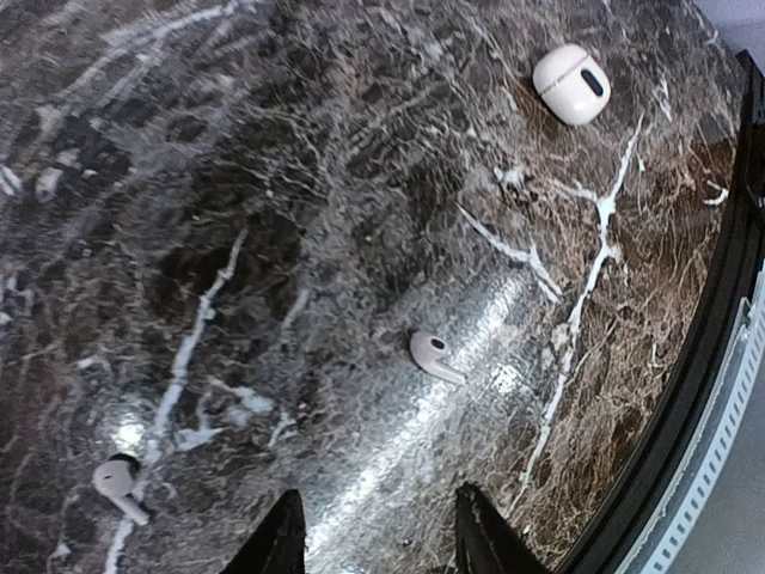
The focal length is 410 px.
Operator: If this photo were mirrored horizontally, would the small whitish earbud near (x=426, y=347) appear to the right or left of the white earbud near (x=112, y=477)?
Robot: left
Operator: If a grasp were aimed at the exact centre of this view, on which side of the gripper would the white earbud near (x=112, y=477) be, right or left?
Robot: left
